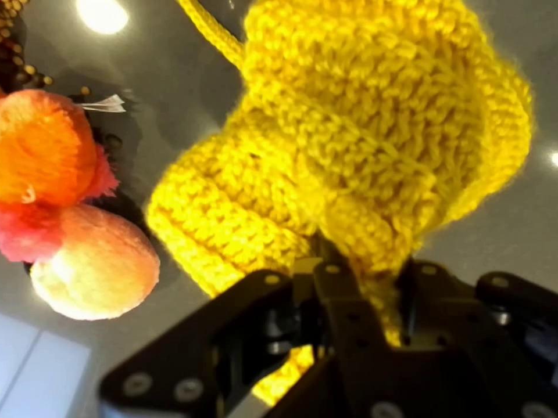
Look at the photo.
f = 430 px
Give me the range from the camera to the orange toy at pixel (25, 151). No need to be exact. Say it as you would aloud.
Twenty-four centimetres
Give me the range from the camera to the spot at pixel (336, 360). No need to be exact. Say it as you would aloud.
Eight centimetres
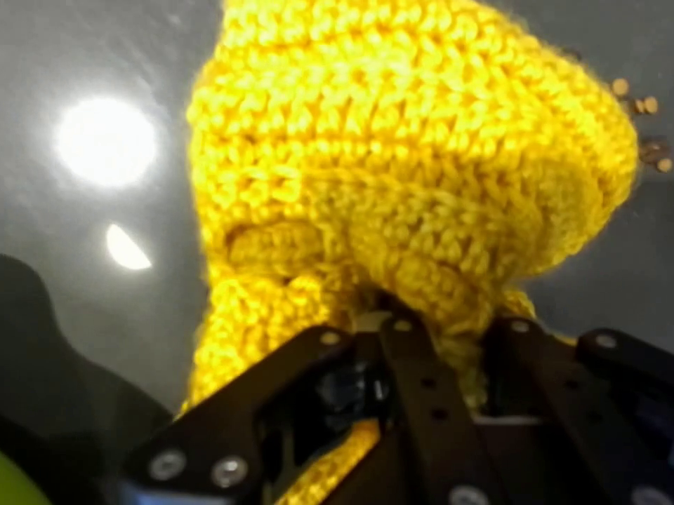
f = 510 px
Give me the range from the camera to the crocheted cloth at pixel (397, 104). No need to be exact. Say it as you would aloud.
Thirteen centimetres
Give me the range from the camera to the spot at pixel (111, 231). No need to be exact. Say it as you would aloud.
Seventeen centimetres
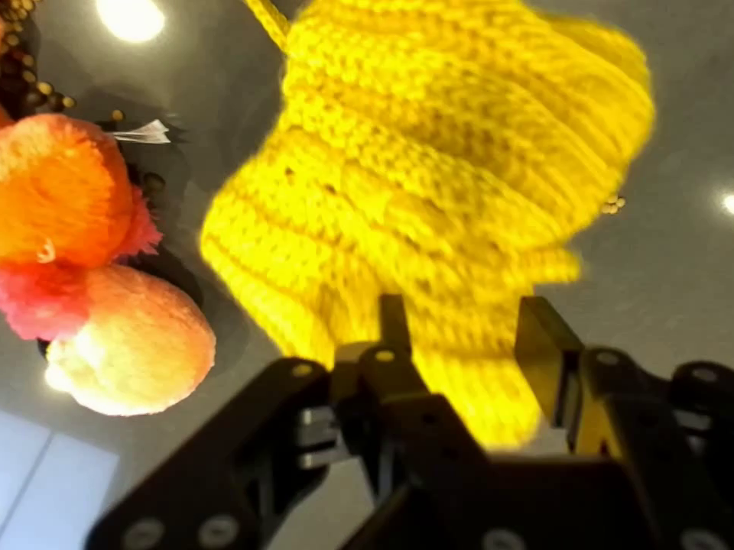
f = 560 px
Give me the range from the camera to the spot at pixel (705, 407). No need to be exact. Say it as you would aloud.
Twelve centimetres
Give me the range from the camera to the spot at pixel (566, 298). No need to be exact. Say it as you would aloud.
Thirty-seven centimetres
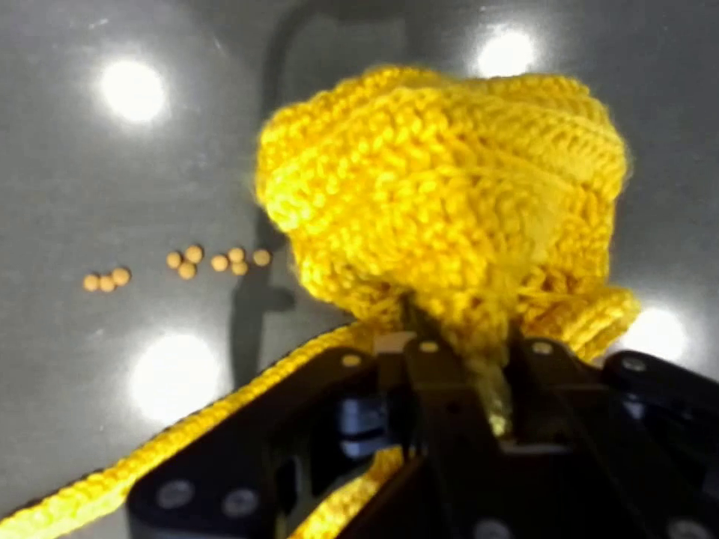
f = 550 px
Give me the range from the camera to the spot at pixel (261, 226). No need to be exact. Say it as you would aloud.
Nineteen centimetres
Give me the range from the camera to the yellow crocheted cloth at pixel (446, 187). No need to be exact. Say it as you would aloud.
Thirteen centimetres
